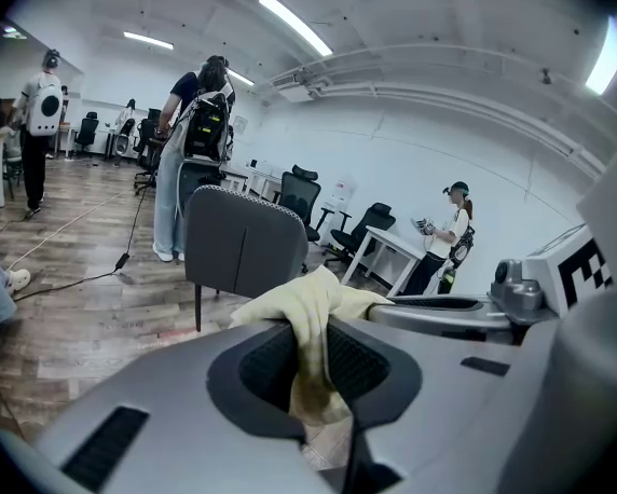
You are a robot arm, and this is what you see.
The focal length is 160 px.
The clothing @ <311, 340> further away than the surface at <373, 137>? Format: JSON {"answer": false}
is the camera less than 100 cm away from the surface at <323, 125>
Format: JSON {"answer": false}
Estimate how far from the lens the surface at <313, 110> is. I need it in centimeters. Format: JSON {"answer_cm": 308.8}
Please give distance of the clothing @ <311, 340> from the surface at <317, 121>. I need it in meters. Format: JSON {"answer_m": 4.068}
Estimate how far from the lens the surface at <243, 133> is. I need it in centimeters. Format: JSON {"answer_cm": 428.6}
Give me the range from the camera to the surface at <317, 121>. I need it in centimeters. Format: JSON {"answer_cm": 301.5}
